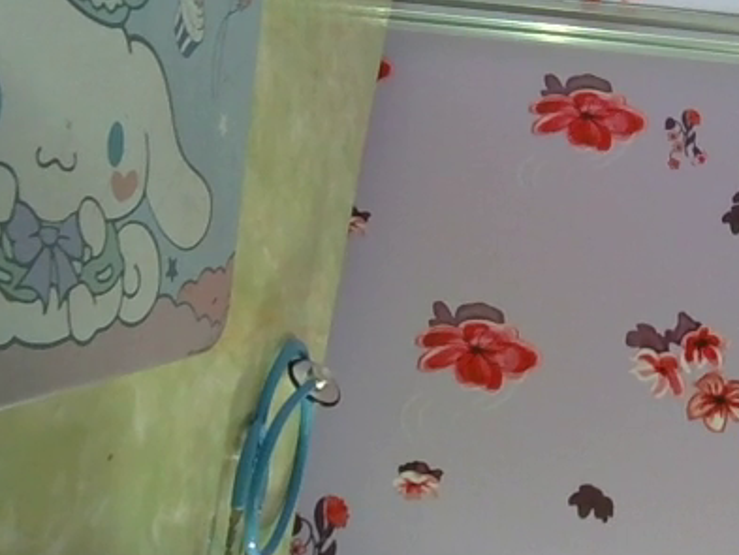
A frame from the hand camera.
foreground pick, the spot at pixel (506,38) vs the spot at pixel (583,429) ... the spot at pixel (583,429)
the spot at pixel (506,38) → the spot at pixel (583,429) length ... 426 millimeters
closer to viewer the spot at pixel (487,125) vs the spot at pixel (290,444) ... the spot at pixel (290,444)
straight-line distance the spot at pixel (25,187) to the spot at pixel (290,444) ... 484 millimeters
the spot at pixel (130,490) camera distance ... 327 millimeters
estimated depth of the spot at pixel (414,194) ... 778 millimeters
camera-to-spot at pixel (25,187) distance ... 122 millimeters
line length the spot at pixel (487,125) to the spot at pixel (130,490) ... 577 millimeters
